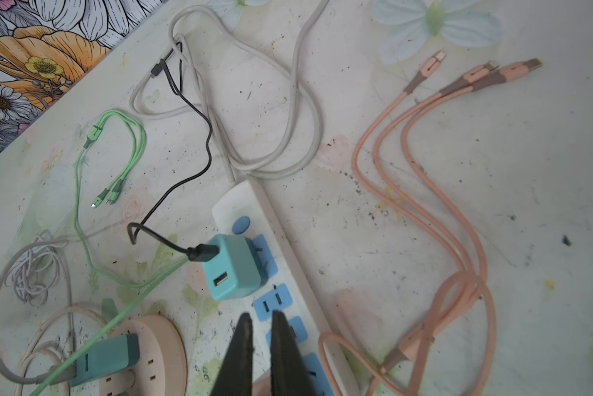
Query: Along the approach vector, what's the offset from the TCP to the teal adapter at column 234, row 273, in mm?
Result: 71 millimetres
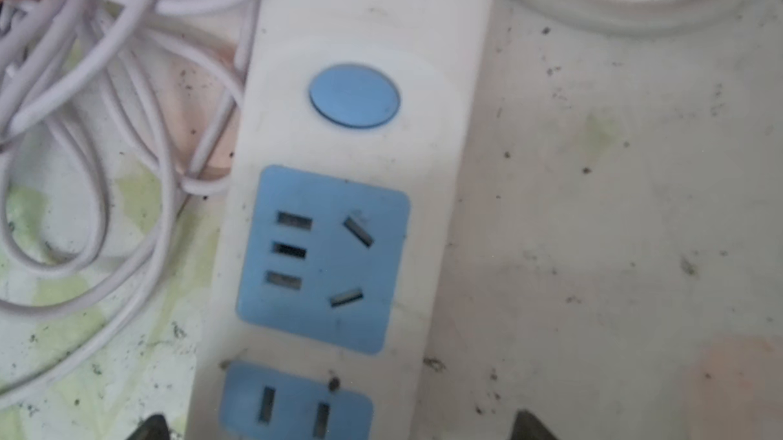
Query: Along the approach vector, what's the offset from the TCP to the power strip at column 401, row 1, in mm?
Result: 37 millimetres
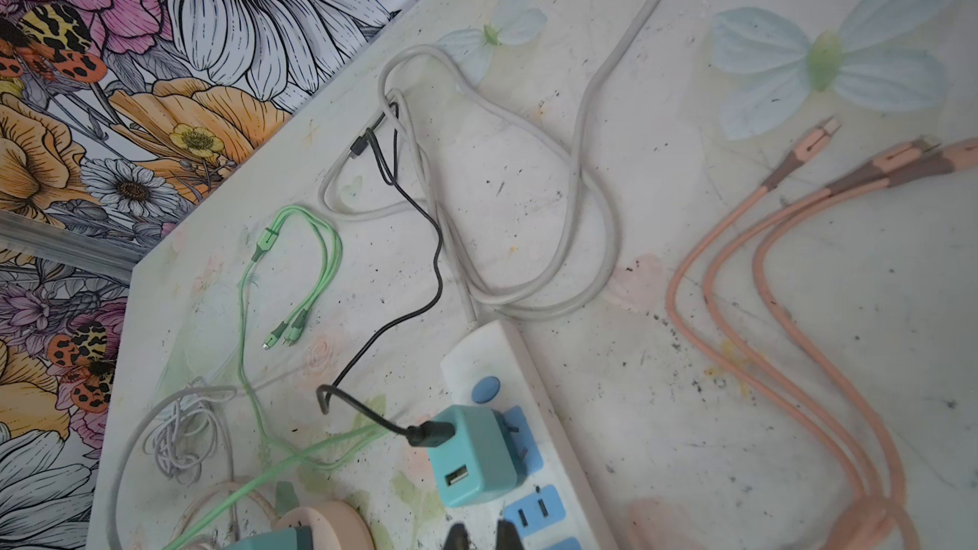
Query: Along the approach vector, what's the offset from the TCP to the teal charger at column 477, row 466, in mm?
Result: 62 millimetres
